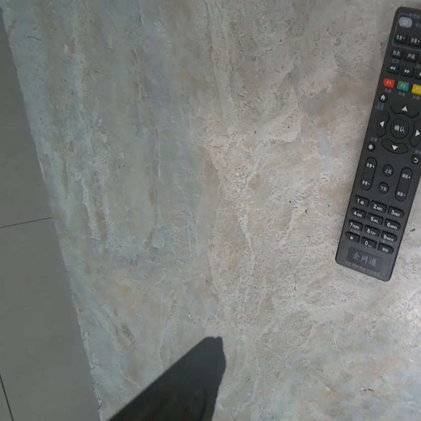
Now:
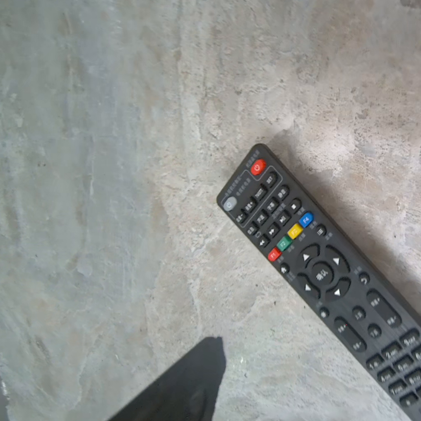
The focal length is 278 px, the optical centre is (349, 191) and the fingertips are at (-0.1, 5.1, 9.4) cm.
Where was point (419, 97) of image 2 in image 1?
[370, 17]
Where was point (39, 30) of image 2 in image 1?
[117, 67]
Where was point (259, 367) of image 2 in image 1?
[304, 276]
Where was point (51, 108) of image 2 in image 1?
[127, 120]
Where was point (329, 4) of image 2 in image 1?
out of view
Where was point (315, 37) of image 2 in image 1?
[296, 4]
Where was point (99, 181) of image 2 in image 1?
[164, 162]
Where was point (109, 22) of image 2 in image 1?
[163, 44]
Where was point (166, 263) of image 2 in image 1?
[220, 211]
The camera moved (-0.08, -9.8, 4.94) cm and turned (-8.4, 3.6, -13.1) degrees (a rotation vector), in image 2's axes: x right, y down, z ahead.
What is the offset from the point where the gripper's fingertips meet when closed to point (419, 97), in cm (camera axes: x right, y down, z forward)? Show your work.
Match in image 1: (370, 17)
Lens distortion: small, but non-square pixels can throw off triangulation
Depth ≈ 13.4 cm
Right of the camera ≈ 3.4 cm
Down from the camera ≈ -4.3 cm
From the fingertips = (right, down, depth) - fingertips = (3.4, -4.3, 13.4) - (-0.1, 5.1, 9.4) = (3.5, -9.4, 4.0) cm
Between the fingers? no
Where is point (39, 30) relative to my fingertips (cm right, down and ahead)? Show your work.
Match in image 1: (117, 67)
Lens distortion: small
Corrected for the turn = (117, 67) rotated by (8.4, -3.6, 13.1) degrees = (105, -57)
Shift in y = -57 - 30 = -87 px
Pixels from centre = -57 - 191 = -248 px
Depth = (focal length * move down - pixels from centre * move ahead) / shift = (278 * (-9.8) - (-248) * 4.94) / (-87) = (-2724.4 - (-1225.12)) / (-87) = -1499.28 / (-87) = 17.2 cm
Right of the camera ≈ -19.1 cm
Down from the camera ≈ -9.5 cm
From the fingertips = (right, down, depth) - fingertips = (-19.1, -9.5, 17.2) - (-0.1, 5.1, 9.4) = (-19.0, -14.6, 7.8) cm
Between the fingers? no
